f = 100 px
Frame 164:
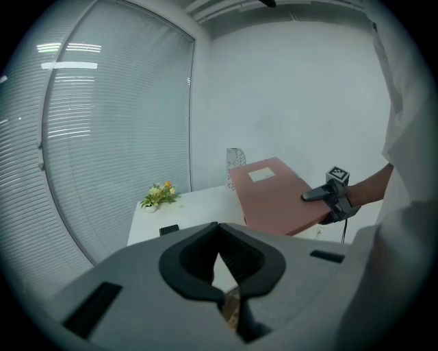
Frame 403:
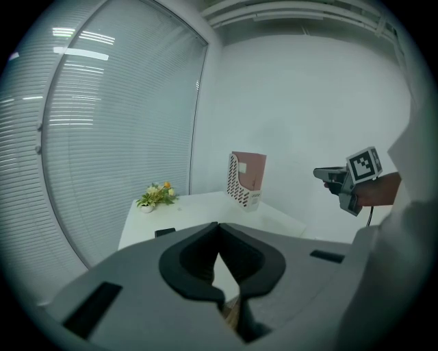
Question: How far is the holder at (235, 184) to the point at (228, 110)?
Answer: 856 mm

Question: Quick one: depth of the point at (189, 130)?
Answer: 927 mm

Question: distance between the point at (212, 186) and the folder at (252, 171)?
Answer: 739 mm

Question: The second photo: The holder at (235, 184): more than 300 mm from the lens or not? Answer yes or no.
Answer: yes

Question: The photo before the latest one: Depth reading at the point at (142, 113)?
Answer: 571 mm

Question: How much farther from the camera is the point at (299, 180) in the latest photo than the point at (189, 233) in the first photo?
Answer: 675 mm

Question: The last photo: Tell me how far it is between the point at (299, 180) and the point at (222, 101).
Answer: 1161 mm

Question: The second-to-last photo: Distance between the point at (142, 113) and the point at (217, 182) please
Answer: 983 mm

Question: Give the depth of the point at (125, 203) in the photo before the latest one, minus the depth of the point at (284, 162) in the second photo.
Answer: -243 mm

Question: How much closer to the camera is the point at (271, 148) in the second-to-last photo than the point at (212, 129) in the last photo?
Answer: 303 mm

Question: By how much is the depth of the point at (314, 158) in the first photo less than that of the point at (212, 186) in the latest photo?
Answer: 547 mm

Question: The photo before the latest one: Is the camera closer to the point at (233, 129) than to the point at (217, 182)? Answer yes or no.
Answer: yes

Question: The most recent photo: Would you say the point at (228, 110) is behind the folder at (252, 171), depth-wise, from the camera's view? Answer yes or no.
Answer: yes

